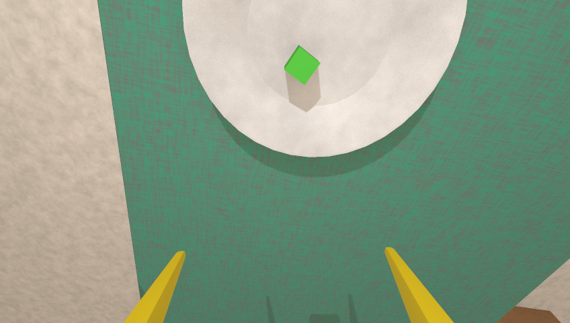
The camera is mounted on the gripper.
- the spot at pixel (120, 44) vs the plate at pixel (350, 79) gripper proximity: plate
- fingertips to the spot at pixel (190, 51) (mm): 164
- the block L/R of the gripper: right
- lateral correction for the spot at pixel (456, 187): right
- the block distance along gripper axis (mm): 115
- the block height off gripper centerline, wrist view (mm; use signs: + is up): +78
